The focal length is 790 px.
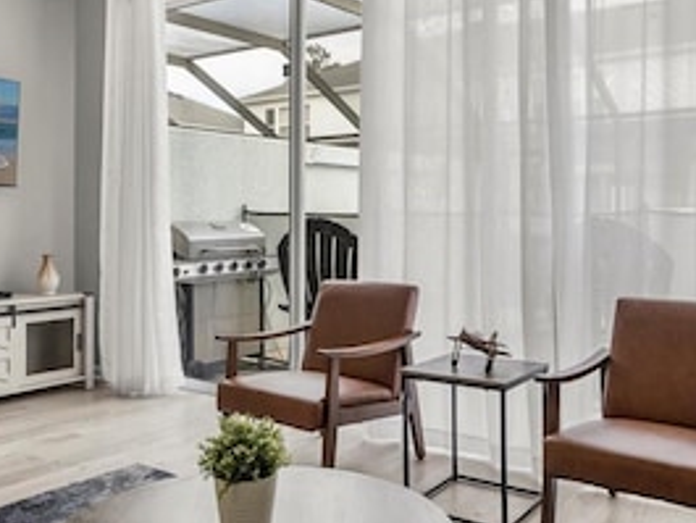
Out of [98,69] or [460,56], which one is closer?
[460,56]

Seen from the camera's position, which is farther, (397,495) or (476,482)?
(476,482)

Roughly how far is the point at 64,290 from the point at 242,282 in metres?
1.34

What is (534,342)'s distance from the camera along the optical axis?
122 inches

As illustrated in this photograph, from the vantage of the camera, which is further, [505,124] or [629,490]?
[505,124]

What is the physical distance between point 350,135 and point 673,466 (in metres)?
2.48

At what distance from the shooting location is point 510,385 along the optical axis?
2.57m

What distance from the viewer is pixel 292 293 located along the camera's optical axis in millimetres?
4290

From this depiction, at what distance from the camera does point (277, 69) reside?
4419mm

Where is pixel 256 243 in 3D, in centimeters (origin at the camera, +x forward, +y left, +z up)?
(465, 54, 11)

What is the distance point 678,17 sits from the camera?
269 centimetres

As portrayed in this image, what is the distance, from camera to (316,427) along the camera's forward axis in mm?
2839

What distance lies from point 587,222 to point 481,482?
1.10 metres

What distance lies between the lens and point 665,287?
277cm

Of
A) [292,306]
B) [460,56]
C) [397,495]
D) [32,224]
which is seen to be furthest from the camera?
[32,224]

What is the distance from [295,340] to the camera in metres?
4.18

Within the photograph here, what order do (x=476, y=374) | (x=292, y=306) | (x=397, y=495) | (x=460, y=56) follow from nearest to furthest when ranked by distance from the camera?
(x=397, y=495) < (x=476, y=374) < (x=460, y=56) < (x=292, y=306)

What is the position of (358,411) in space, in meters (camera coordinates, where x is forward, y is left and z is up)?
(2.90, -0.04, -0.54)

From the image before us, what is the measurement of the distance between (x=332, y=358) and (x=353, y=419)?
0.25 metres

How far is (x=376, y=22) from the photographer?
3.51 metres

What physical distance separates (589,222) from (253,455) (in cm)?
182

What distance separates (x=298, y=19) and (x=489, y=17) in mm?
1374

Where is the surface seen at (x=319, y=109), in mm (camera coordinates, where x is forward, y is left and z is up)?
(4197, 152, 823)
